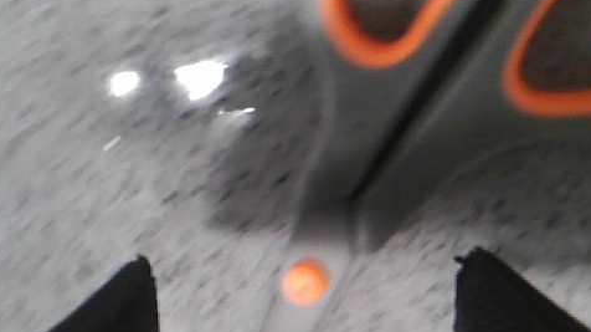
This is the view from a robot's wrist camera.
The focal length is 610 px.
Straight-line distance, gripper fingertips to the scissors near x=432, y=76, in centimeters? 5.1 centimeters.
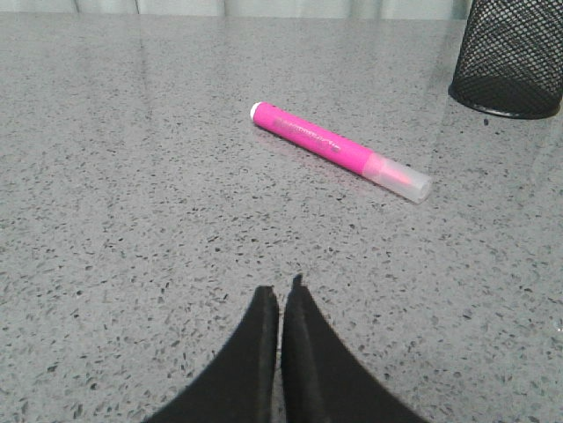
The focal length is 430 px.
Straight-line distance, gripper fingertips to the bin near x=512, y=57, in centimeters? 30.3 centimeters.
